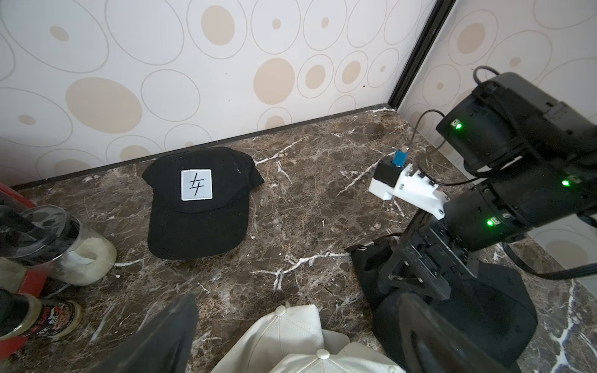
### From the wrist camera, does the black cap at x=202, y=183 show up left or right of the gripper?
left

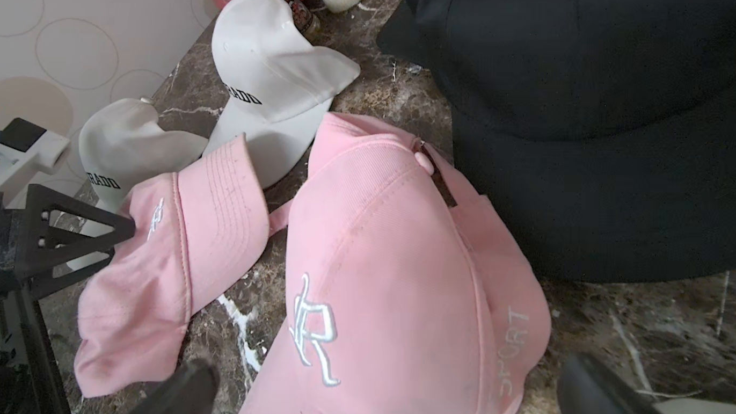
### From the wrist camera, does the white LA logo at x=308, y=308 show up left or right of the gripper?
left

